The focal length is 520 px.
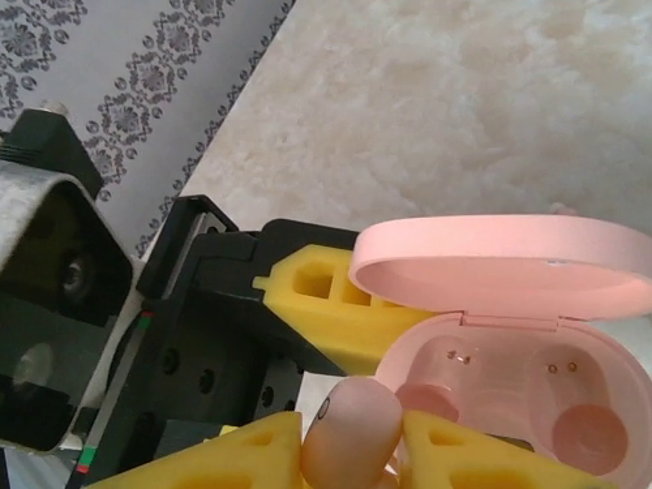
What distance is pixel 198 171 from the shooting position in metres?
0.623

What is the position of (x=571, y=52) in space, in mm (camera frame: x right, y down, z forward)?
(214, -167, 434)

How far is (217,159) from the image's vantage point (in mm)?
616

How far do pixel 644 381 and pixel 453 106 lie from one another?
0.414 metres

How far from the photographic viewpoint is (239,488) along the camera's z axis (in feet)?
0.235

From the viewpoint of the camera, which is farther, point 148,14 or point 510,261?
point 148,14

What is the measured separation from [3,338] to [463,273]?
0.085 m

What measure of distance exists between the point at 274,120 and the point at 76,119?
0.217 metres

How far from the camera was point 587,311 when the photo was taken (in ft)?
0.343

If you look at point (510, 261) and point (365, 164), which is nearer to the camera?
point (510, 261)

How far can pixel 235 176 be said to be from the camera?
58.5cm

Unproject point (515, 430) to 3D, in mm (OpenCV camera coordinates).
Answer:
(38, 38, 102)

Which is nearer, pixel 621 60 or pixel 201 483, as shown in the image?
pixel 201 483

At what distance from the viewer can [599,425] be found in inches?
3.89

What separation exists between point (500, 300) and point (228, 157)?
1.734 ft

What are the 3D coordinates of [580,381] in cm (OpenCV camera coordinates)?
(5.3, 2.9, 10.4)

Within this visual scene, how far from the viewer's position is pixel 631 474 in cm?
9.0

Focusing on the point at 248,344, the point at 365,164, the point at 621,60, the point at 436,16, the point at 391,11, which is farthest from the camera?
the point at 391,11

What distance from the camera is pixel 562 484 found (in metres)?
0.064

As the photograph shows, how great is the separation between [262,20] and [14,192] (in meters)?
0.709

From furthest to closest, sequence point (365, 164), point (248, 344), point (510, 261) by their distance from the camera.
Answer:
point (365, 164) > point (248, 344) > point (510, 261)

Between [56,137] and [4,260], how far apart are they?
0.115 feet

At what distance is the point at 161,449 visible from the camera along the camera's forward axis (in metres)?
0.120
